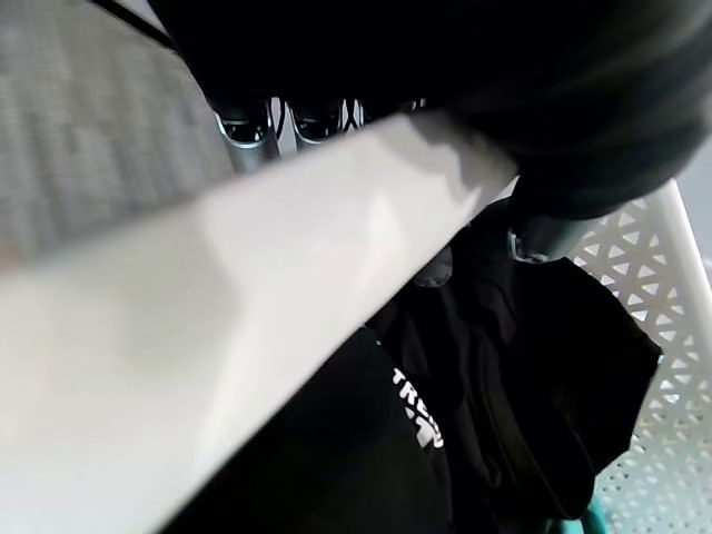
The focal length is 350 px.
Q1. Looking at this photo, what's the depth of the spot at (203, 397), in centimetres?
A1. 4.6 cm

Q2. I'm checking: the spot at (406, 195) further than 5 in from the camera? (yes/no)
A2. No

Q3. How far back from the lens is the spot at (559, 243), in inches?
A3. 3.4 in

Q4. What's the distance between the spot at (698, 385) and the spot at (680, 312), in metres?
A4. 0.050 m

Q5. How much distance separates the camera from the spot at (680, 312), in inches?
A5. 7.0 in

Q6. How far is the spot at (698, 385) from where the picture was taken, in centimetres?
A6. 19.2 cm

